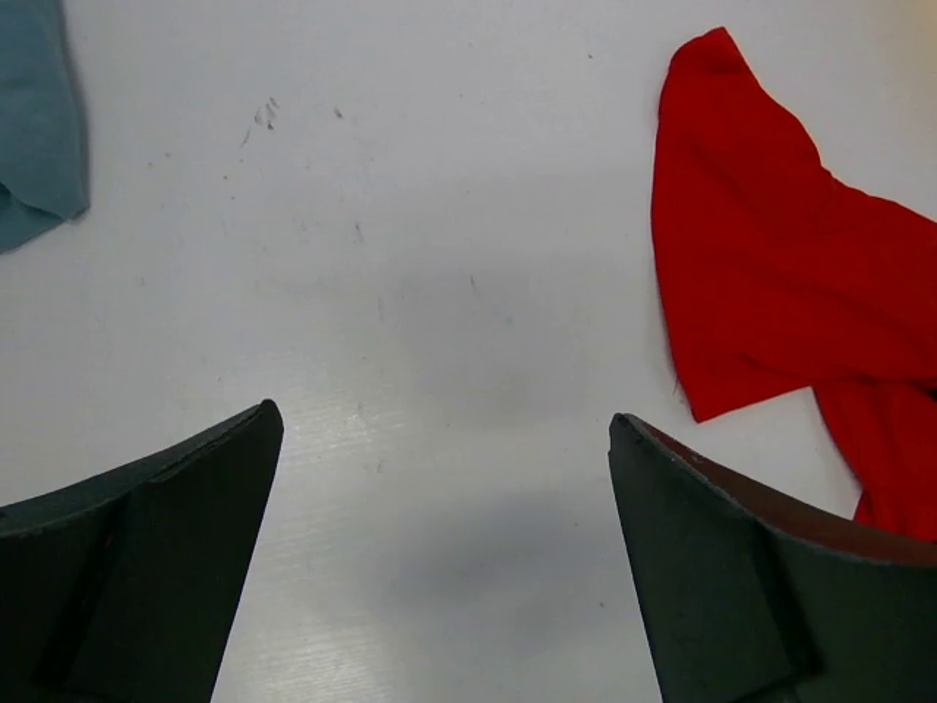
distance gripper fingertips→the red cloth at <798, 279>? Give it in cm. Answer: 36.6
